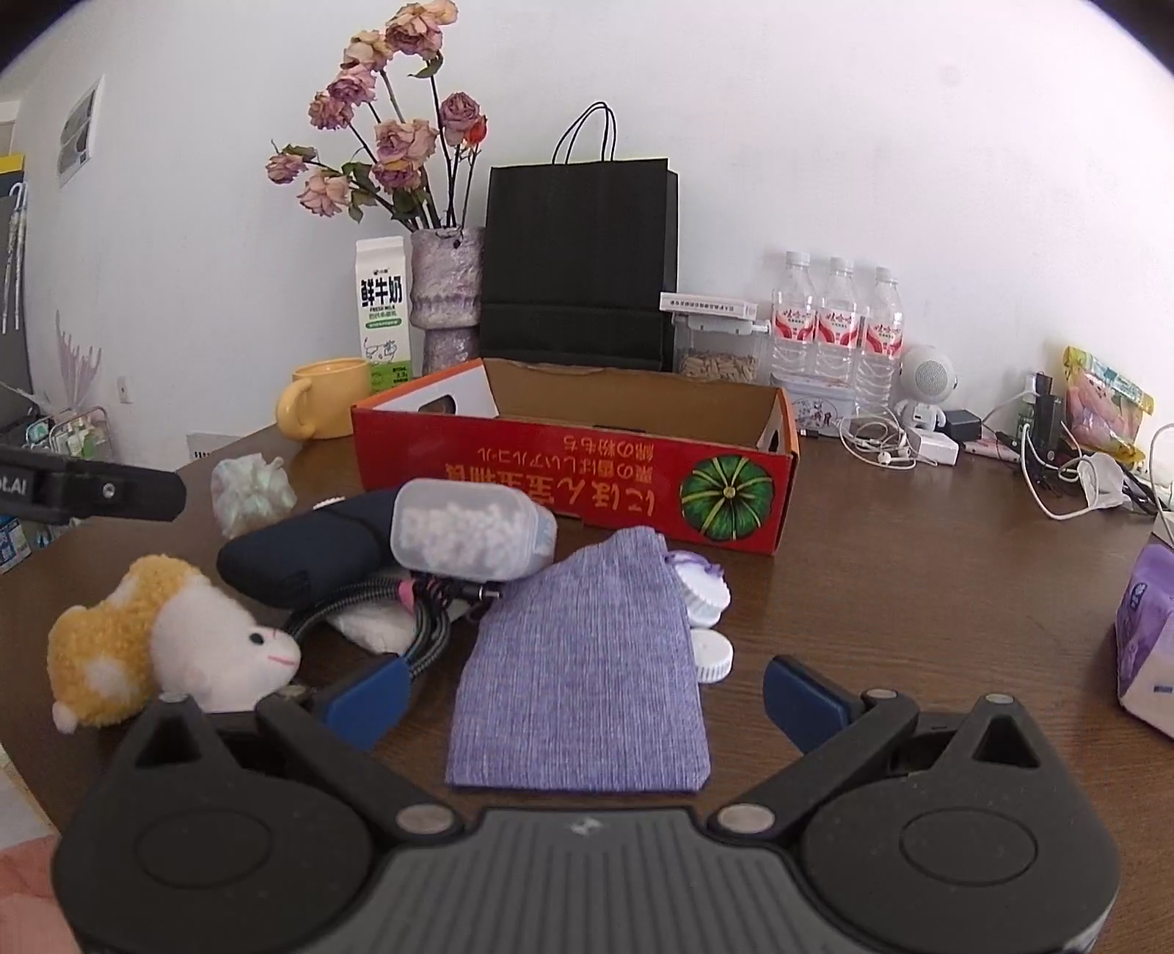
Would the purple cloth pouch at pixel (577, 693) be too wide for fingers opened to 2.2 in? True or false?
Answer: True.
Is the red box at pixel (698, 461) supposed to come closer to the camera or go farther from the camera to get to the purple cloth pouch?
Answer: closer
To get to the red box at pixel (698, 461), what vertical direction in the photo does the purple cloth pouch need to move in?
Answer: up
